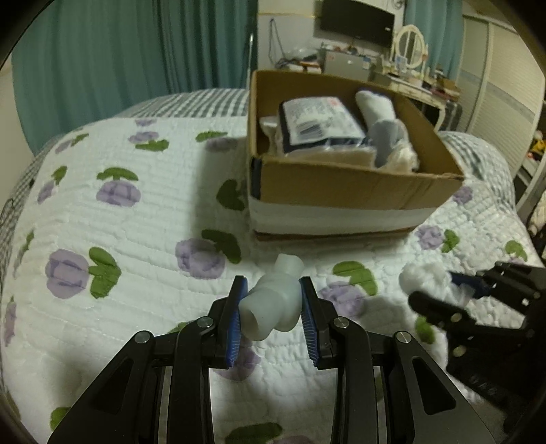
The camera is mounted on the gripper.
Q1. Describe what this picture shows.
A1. Black gripper fingers hold a crumpled white item above a flower-patterned bed, with an open box of white items behind it and a second black gripper holding something white at the right.

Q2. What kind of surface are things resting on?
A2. A bed with a floral cover

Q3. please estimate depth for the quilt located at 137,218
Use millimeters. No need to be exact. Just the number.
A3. 149

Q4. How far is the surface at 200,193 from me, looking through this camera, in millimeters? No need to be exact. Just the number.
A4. 202

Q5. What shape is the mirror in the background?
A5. Oval

